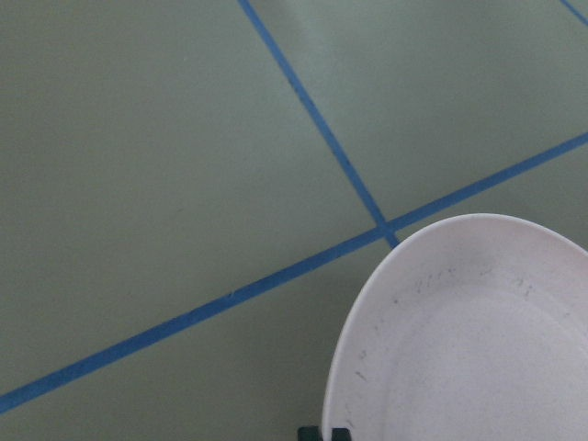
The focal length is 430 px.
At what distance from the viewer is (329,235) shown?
1.107 feet

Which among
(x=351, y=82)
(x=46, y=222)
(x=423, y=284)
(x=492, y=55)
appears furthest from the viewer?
(x=492, y=55)

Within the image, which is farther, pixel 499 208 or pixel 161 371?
pixel 499 208

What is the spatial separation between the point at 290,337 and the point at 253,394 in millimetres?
45

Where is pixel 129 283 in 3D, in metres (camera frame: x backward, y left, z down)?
(-0.297, 0.115, 0.042)

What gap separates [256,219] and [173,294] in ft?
0.276

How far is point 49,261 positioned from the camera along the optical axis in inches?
11.64

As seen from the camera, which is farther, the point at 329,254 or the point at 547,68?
the point at 547,68

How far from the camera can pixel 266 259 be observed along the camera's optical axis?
0.320 meters

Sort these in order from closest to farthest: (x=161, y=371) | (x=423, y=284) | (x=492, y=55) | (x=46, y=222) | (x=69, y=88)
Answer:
1. (x=423, y=284)
2. (x=161, y=371)
3. (x=46, y=222)
4. (x=69, y=88)
5. (x=492, y=55)

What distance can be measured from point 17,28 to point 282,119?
0.253 meters

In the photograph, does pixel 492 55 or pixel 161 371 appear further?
pixel 492 55

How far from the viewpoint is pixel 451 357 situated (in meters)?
0.233

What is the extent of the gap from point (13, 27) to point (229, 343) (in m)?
0.345

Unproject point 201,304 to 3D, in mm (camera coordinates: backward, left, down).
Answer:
(-298, 65, 57)

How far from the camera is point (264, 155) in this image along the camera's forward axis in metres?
0.361

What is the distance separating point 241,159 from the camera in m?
0.356

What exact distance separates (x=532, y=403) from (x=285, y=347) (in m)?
0.150

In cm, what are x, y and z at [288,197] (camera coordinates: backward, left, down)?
(-34.7, 0.4, -2.1)

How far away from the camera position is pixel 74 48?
0.383m

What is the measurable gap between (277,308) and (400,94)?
0.813 ft

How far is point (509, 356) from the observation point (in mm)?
240

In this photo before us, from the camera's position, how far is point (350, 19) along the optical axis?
1.500 ft
